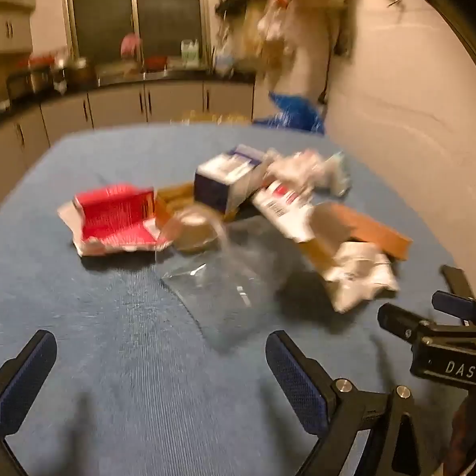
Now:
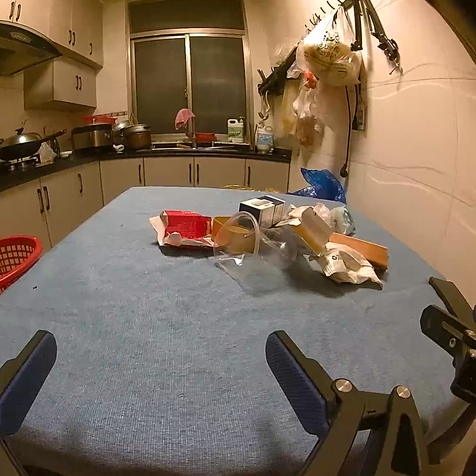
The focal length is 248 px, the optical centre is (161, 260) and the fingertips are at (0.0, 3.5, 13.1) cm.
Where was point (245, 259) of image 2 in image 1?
[207, 272]
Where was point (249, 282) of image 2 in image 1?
[214, 319]
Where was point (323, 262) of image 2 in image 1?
[334, 288]
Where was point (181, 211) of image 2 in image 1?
[105, 191]
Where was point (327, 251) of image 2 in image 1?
[338, 262]
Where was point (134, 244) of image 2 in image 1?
[47, 249]
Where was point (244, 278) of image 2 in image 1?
[206, 311]
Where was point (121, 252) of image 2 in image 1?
[30, 271]
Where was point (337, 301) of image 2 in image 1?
[345, 337]
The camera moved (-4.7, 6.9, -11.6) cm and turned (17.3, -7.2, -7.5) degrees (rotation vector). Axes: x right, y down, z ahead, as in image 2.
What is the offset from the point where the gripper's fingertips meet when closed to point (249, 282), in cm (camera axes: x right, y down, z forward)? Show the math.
Same point in image 1: (214, 319)
Lens distortion: small
With the camera's turn undone = (214, 319) rotated by (-17.3, 7.2, 7.5) degrees = (243, 422)
Shift in y = 422 − 282 = 140 px
Pixels from centre = 422 − 260 = 162 px
Depth = (focal length × move down − pixels from centre × move ahead) / shift = (248 × 6.9 − 162 × (-11.6)) / 140 = (1711.2 − (-1879.2)) / 140 = 3590.4 / 140 = 25.6 cm
Right of the camera ≈ 9.5 cm
Down from the camera ≈ 2.4 cm
Offset = (right, down, depth) − fingertips = (9.5, 2.4, 25.6) − (0.0, 3.5, 13.1) = (9.5, -1.1, 12.5) cm
Would closing now pinch that exact spot? no
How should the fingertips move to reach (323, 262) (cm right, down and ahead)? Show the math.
Same point in image 1: (334, 288)
Lens distortion: large, but it has little effect on this depth
With the camera's turn undone = (334, 288) rotated by (-17.3, 7.2, 7.5) degrees = (396, 408)
Shift in y = 408 − 262 = 146 px
Pixels from centre = 408 − 260 = 148 px
Depth = (focal length × move down − pixels from centre × move ahead) / shift = (248 × 6.9 − 148 × (-11.6)) / 146 = (1711.2 − (-1716.8)) / 146 = 3428 / 146 = 23.5 cm
Right of the camera ≈ 18.2 cm
Down from the camera ≈ 0.2 cm
Offset = (right, down, depth) − fingertips = (18.2, 0.2, 23.5) − (0.0, 3.5, 13.1) = (18.2, -3.3, 10.4) cm
Would closing now pinch that exact spot? no
